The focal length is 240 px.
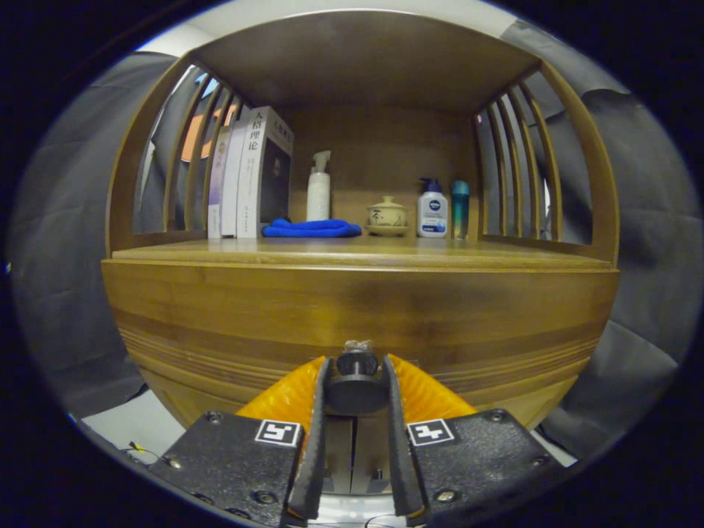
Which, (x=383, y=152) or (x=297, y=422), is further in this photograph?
(x=383, y=152)

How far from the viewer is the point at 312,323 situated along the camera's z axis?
0.140 m

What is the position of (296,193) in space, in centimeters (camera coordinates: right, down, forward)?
(-13.0, -19.0, 52.1)

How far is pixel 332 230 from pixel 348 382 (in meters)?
0.307

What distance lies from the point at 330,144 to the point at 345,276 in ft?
1.666

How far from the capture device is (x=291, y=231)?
377 mm

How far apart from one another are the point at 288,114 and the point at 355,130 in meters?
0.193

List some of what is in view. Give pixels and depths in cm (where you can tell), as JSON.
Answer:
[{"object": "folded blue cloth", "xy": [312, 229], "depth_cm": 38.2}, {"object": "desk", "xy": [361, 251]}, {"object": "small lidded cup", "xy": [387, 214], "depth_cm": 44.8}, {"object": "drawer", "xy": [353, 312], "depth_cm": 13.7}, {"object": "white pump bottle", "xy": [432, 209], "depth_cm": 46.5}, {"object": "teal bottle", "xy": [460, 207], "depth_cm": 47.8}]

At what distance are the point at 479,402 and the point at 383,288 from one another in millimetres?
148

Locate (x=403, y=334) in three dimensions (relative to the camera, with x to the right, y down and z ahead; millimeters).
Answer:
(32, 49, 137)

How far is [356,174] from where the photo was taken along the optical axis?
1.706ft

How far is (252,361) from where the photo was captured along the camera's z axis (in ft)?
0.488

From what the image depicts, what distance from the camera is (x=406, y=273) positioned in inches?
5.25

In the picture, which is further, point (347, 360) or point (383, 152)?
point (383, 152)

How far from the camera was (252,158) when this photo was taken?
34.4 centimetres

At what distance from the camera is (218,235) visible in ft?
1.201

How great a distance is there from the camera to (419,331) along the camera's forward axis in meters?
0.136

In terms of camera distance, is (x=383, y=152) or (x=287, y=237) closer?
(x=287, y=237)
